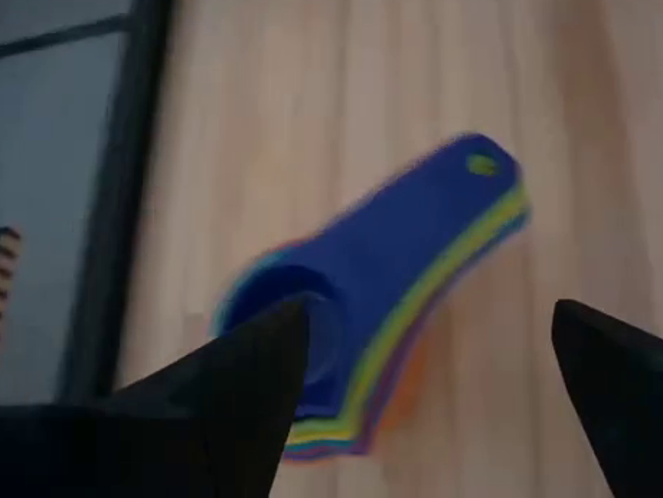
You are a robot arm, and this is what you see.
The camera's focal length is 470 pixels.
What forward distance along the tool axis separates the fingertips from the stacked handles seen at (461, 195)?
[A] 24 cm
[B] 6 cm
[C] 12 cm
B
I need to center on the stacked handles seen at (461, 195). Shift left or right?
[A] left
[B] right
B
